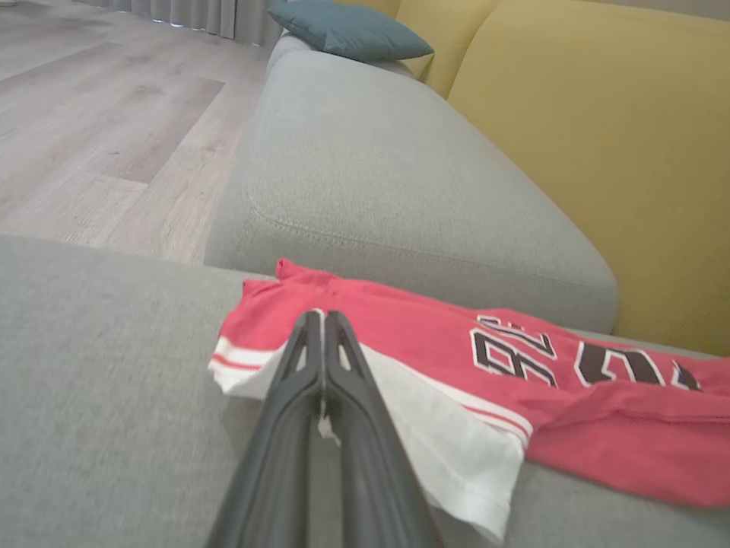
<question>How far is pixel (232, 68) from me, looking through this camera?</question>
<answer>2149 mm.</answer>
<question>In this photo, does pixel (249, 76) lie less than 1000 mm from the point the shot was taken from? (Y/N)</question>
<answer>N.</answer>
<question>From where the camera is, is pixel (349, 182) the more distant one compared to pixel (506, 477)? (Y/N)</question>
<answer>Y.</answer>
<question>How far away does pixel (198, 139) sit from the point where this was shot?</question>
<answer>1275 mm.</answer>
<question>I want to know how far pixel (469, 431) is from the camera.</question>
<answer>150 mm.</answer>
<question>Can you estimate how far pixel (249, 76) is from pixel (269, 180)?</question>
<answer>2043 mm.</answer>
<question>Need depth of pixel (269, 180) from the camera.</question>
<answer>447 mm.</answer>
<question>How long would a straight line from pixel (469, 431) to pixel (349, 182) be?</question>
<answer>369 mm.</answer>
